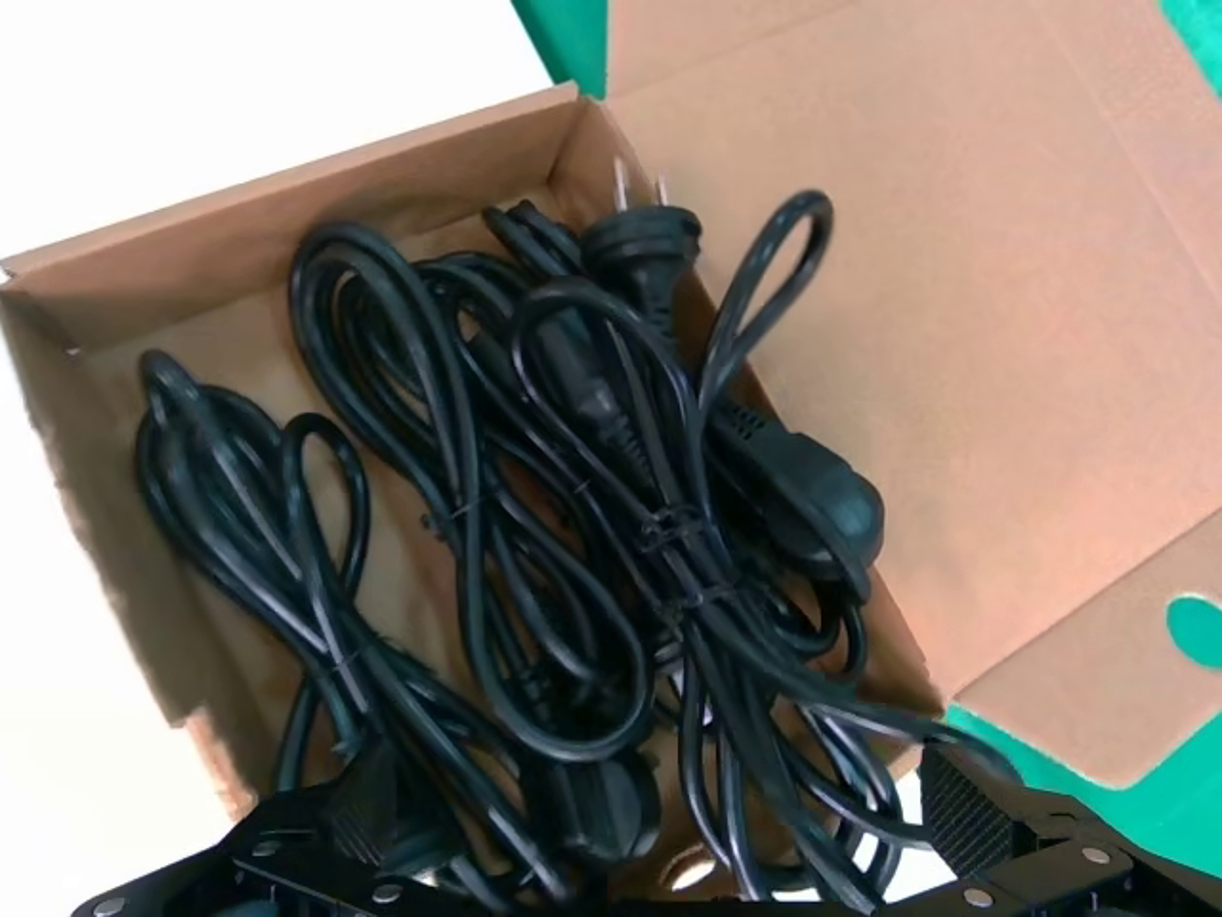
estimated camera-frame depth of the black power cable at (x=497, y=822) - 19.2 cm
